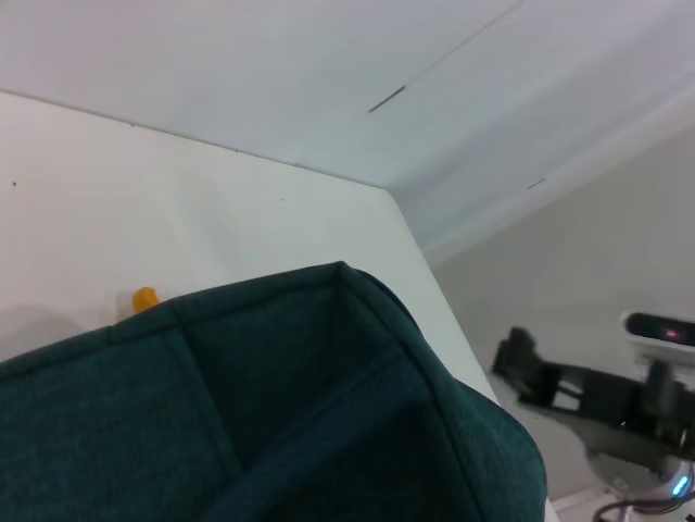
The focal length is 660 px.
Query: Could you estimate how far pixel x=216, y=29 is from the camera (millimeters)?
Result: about 430 millimeters
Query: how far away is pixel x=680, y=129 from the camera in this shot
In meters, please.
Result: about 1.402 meters
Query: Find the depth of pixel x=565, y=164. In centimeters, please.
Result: about 123.3 centimeters
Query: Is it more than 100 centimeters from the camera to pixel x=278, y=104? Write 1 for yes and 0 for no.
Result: 0
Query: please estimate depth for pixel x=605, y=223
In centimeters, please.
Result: about 151.7 centimeters
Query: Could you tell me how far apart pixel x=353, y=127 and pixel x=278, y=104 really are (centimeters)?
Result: about 12.9 centimeters
